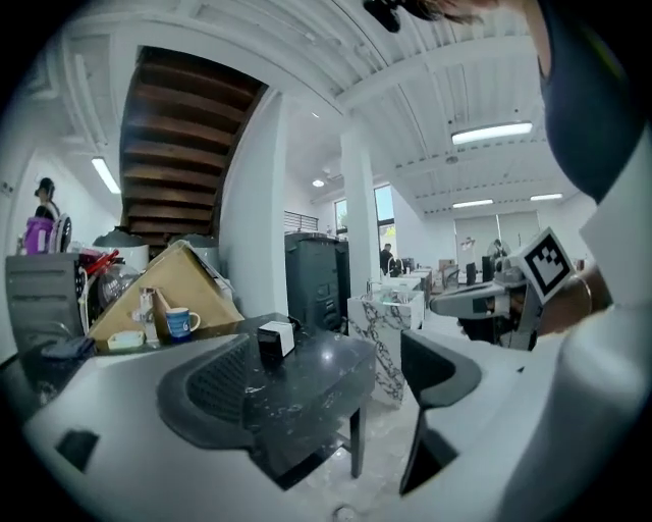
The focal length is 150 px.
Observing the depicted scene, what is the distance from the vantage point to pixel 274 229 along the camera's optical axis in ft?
3.037

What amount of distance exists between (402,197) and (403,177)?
711 millimetres

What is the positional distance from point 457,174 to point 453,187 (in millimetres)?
666

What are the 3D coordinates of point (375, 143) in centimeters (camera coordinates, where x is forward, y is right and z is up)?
(188.4, 72.3, 173.9)

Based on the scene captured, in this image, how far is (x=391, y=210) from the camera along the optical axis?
201.17 inches

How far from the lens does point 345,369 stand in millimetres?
269

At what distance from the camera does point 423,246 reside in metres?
5.115

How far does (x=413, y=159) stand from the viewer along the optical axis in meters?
2.288

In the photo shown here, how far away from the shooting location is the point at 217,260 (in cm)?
137.0

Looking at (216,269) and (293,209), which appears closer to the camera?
(216,269)

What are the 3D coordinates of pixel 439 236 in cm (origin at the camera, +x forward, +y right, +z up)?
(483.5, 412.7, 91.7)

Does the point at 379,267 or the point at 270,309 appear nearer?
the point at 270,309

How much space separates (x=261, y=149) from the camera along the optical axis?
3.570 feet

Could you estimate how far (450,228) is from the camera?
458.8cm

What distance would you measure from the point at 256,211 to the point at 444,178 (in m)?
3.991

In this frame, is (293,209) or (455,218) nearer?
(455,218)

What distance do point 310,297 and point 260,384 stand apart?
0.937m

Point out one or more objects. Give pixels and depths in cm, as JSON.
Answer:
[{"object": "box", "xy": [274, 341], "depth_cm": 31.8}]
